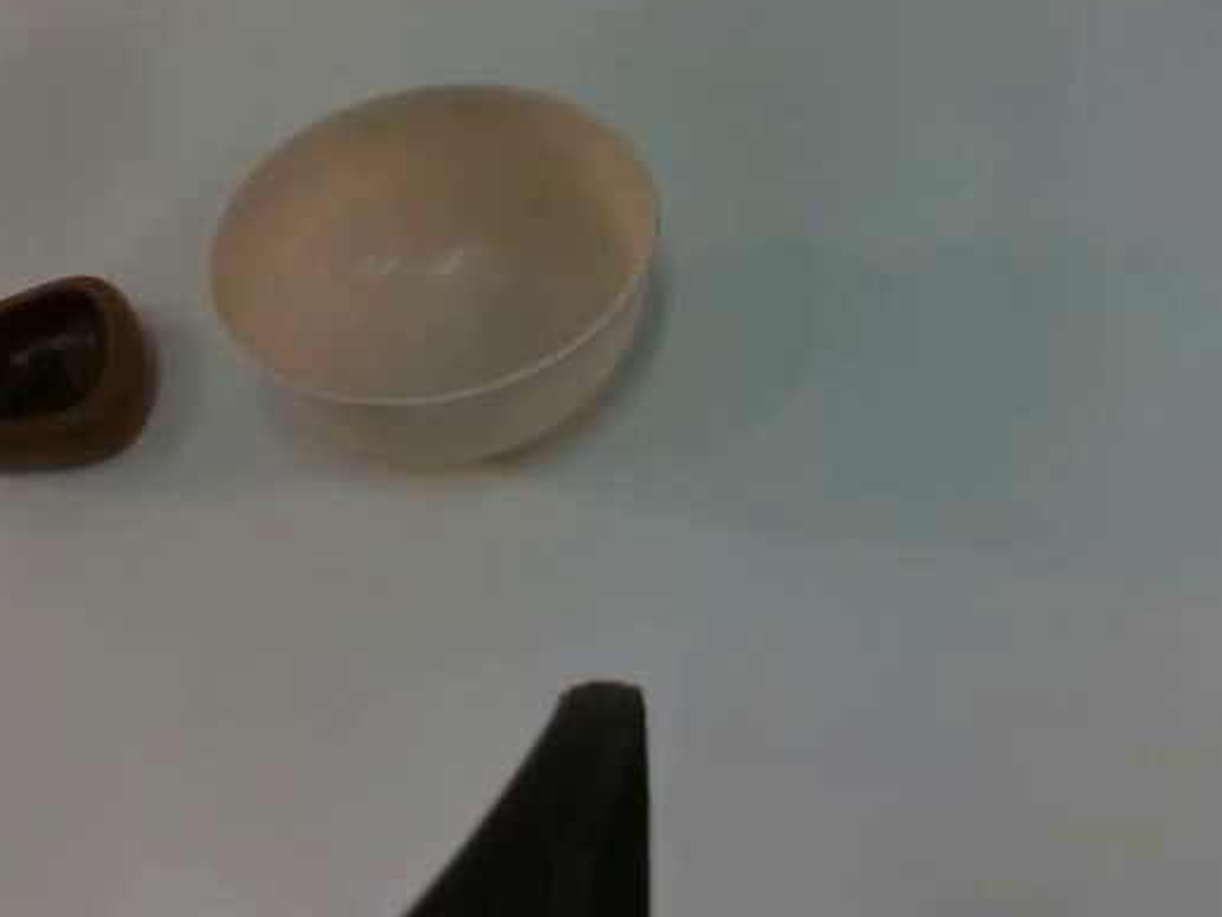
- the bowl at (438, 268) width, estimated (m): 0.140
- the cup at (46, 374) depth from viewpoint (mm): 514
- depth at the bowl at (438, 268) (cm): 54.3
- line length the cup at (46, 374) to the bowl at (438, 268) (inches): 5.6
